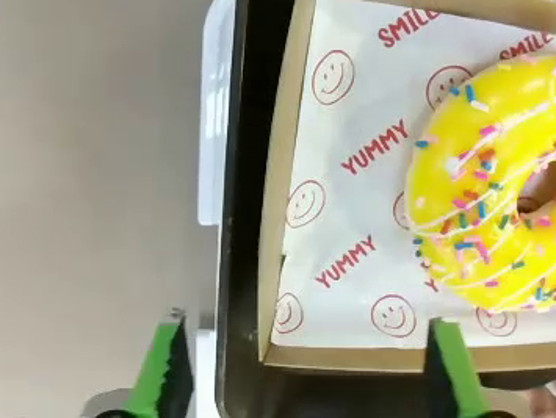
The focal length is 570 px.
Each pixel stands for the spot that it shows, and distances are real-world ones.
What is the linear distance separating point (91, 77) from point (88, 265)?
0.155 meters

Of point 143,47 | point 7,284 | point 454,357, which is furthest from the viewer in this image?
point 7,284

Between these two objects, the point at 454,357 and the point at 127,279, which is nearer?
the point at 454,357

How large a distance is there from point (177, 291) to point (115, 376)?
0.117 metres

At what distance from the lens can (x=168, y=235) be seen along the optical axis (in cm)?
43.4

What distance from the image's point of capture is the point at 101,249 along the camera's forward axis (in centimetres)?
43.8

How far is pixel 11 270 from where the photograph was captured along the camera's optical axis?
0.442 m

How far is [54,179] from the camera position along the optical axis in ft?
1.347

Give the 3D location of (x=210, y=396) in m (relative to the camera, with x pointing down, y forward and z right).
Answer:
(0.167, 0.484, -0.060)

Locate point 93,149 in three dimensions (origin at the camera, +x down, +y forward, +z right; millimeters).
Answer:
(-43, 402, -136)

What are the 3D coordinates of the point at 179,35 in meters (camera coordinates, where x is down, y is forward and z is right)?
(-0.117, 0.369, -0.067)

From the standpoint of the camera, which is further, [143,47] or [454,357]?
[143,47]

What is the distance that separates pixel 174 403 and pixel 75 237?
34.2 cm

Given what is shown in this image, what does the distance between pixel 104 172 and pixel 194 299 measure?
0.425 feet

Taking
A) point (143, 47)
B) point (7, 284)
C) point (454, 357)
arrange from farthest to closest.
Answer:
point (7, 284), point (143, 47), point (454, 357)

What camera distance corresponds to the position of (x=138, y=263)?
1.460ft

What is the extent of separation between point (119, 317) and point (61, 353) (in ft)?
0.247

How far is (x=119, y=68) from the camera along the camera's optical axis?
0.377m

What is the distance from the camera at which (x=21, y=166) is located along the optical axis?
40.4 cm

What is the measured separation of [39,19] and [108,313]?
246mm

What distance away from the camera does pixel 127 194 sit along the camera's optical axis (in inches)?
16.47

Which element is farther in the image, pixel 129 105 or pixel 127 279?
pixel 127 279

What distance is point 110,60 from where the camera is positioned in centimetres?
37.4
